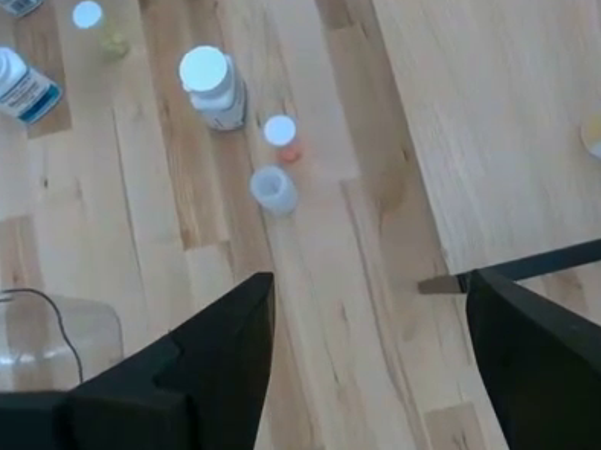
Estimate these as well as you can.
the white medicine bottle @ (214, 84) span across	46 mm.
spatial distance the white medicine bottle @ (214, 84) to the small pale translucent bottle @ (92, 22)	141 mm.
